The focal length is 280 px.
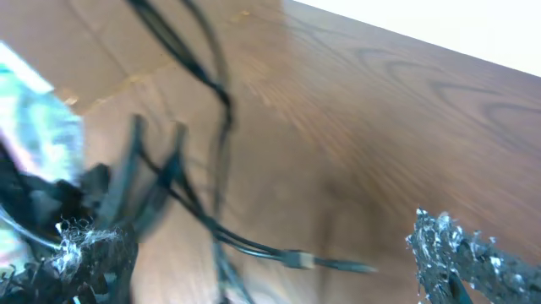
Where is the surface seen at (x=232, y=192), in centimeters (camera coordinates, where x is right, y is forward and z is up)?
(-6.3, 49.2, -7.6)

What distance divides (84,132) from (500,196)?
3.211ft

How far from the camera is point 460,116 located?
0.44 meters

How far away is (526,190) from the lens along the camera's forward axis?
1.139 ft

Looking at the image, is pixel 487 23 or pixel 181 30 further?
pixel 181 30

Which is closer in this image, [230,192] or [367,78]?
[230,192]

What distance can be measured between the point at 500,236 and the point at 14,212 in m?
0.63

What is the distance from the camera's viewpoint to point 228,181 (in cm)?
51.3

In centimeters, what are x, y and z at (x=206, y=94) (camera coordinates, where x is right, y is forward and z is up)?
(-16.3, 72.6, 15.0)

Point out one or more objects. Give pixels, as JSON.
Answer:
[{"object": "cables", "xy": [211, 169]}]

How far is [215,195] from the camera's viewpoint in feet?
1.64

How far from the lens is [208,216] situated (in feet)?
1.56

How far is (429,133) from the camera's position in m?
0.44

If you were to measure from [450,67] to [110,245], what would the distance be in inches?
24.33

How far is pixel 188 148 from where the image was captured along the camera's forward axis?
60.9cm

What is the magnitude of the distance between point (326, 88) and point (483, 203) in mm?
348

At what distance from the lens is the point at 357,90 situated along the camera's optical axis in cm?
55.8
